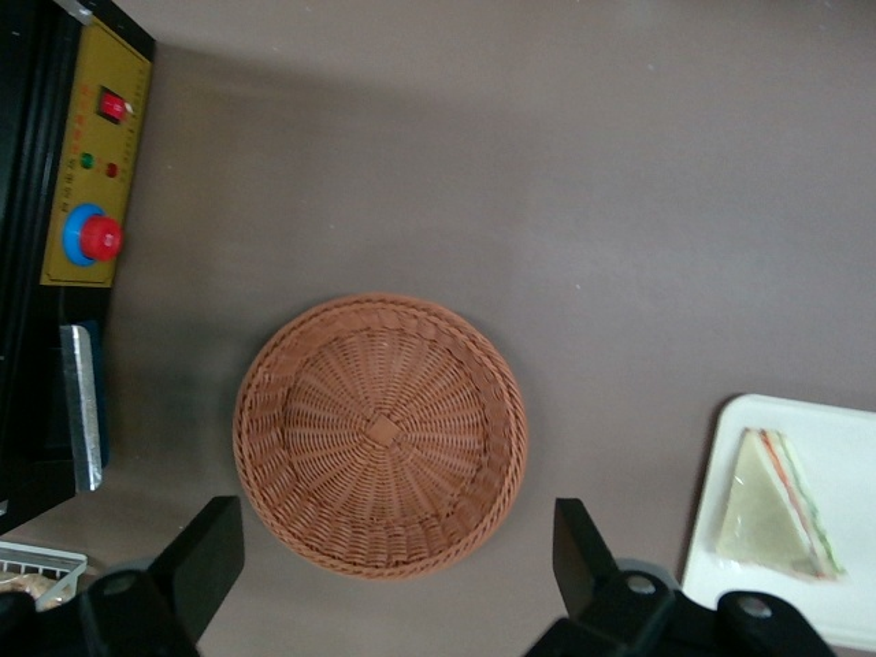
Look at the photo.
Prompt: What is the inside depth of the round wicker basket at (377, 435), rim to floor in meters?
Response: 0.04 m

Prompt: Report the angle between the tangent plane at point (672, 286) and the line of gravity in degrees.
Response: 90 deg

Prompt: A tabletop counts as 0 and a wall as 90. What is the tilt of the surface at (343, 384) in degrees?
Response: 6 deg

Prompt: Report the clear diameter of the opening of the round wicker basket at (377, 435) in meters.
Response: 0.27 m

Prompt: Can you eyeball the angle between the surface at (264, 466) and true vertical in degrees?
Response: 35 deg

